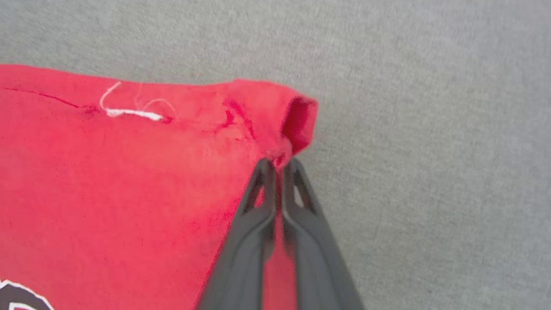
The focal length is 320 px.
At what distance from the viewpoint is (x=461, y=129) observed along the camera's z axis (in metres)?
0.232

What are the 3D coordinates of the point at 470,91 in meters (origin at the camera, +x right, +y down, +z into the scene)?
(0.149, -0.048, 0.238)

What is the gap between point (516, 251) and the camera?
0.715 feet

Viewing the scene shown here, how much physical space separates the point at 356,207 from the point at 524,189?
12.4 centimetres

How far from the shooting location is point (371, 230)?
219 mm

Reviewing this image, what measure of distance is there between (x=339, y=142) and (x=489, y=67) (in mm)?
136

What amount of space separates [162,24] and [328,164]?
0.565ft

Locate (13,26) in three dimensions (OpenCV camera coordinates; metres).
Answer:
(-0.216, -0.106, 0.250)

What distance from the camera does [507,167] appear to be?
0.746 feet

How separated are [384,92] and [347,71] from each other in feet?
0.107

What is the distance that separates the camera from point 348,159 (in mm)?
227

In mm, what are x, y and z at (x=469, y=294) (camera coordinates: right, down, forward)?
(132, 95, 213)

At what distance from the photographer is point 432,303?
0.697 feet

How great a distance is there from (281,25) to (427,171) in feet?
0.512

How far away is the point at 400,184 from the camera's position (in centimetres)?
22.4

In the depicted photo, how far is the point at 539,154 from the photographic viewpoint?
23.0 centimetres

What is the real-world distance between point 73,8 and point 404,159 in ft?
0.948

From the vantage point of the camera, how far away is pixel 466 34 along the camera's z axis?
0.251 metres
